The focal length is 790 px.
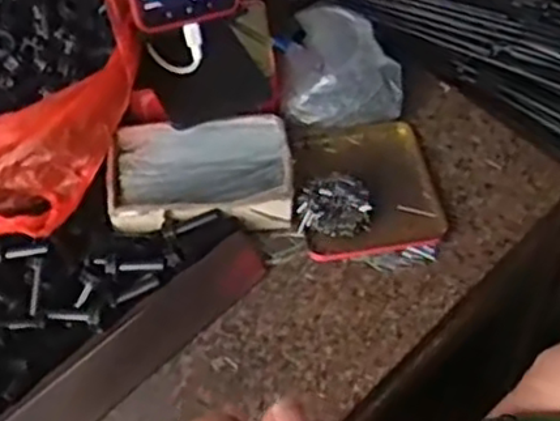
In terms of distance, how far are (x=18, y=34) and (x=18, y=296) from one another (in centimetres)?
18.4

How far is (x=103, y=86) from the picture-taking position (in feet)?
1.751

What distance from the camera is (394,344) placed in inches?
19.98

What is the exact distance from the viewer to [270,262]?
1.824 feet

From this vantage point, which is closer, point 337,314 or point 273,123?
point 337,314

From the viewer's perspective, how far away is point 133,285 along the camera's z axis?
529 millimetres

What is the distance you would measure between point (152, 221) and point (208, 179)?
0.059 m

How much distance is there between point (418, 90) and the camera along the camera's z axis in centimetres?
66.0

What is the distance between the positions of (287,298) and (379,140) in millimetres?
161

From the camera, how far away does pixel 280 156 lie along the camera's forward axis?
23.00 inches

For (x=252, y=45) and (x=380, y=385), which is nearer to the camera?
(x=380, y=385)

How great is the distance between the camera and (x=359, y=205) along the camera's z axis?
1.851 feet

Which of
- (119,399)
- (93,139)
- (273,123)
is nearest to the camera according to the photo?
(119,399)

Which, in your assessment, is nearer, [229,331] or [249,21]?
[229,331]

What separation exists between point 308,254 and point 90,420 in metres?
0.180

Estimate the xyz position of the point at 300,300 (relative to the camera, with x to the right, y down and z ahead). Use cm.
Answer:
(1.4, 6.1, 53.5)

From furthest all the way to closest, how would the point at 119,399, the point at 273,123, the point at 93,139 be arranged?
the point at 273,123 → the point at 93,139 → the point at 119,399

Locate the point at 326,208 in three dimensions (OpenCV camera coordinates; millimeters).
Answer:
(33, -1, 562)

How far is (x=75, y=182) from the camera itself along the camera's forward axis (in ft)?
1.762

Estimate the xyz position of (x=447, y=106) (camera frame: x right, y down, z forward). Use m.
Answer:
(0.137, -0.085, 0.645)

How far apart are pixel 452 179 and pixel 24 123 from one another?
1.011ft

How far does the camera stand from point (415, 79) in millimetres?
661

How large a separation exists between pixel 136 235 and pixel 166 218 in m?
0.023
